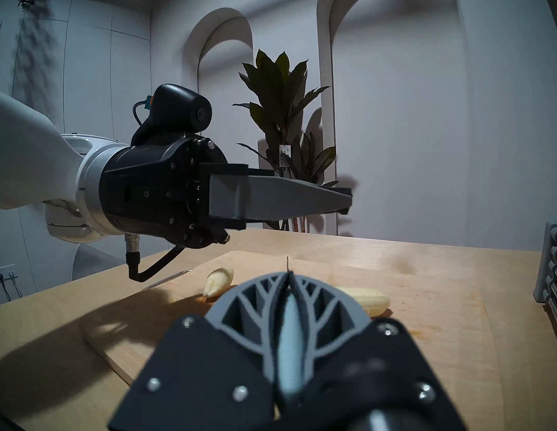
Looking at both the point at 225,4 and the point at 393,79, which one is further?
the point at 225,4

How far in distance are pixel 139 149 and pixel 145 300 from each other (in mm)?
181

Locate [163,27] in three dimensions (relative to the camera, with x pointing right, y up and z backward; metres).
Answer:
(-1.112, 1.784, -2.102)

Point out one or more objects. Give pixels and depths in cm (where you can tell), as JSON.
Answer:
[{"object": "short cut chunk", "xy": [218, 282], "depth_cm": 26.7}, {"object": "knife", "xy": [288, 342]}, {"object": "banana", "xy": [366, 299]}, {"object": "cutting board", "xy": [436, 334], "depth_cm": 18.2}]

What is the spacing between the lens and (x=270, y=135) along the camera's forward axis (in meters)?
1.399

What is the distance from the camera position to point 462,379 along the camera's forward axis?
5.29 inches

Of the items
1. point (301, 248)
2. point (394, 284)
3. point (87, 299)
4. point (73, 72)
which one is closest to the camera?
point (394, 284)

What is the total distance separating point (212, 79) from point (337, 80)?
1.181m

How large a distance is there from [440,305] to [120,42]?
287.0cm

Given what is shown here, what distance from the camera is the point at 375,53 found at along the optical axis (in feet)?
4.566

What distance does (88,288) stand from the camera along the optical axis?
34.7 cm

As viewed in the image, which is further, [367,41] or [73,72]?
[73,72]

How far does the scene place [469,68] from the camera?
1.034 meters

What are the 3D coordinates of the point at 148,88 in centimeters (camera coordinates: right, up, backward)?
(-126.5, 121.8, -226.2)

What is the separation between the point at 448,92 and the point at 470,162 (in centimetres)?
41.5

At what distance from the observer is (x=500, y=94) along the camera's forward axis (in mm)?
954

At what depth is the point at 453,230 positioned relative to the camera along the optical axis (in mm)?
1351

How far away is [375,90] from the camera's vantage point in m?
1.444
